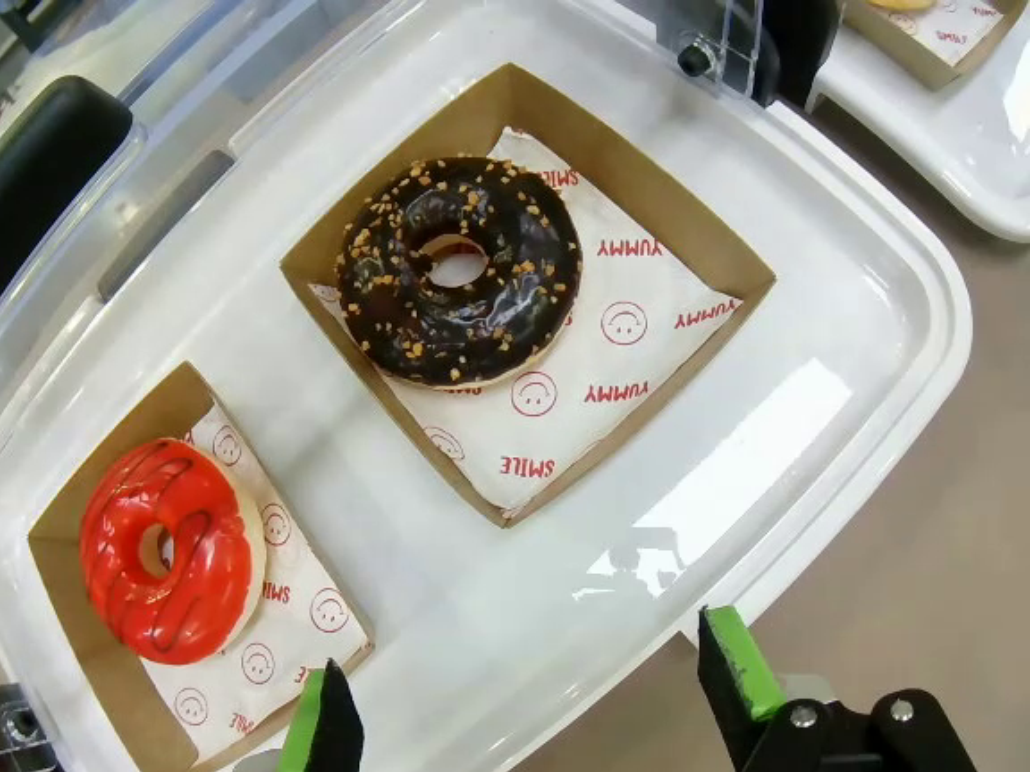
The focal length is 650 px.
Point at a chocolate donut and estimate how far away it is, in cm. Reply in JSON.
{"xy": [431, 335], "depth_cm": 22.5}
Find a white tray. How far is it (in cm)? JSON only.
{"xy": [503, 629], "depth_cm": 23.3}
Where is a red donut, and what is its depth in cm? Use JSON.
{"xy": [177, 615], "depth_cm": 23.1}
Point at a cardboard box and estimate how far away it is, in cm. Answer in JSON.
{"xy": [506, 97], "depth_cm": 24.0}
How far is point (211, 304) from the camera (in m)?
0.283
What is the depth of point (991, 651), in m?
0.194
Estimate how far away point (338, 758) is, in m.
0.108
